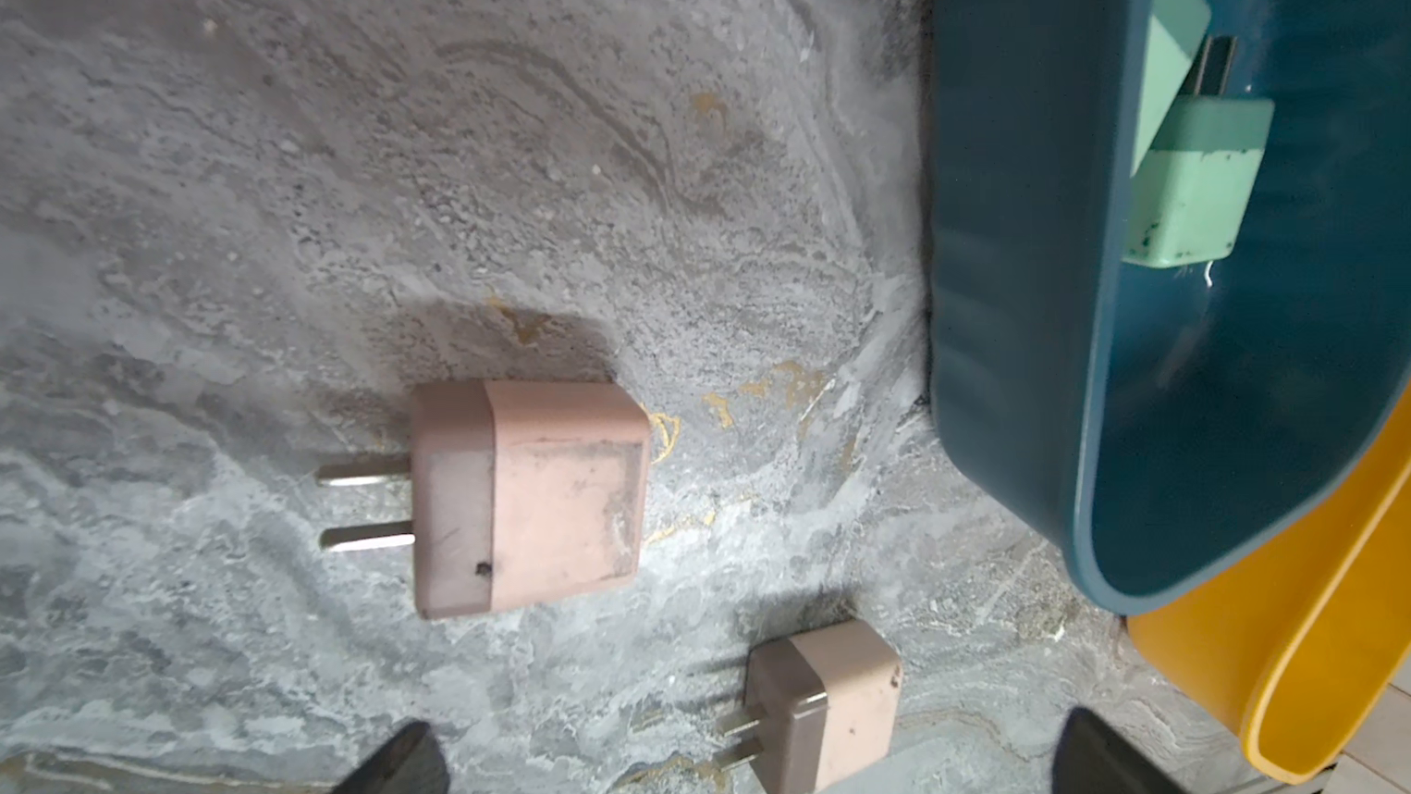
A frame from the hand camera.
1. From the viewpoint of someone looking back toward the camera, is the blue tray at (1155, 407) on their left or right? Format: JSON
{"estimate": "left"}
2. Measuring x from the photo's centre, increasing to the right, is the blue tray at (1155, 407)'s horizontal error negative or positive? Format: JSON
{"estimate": "positive"}
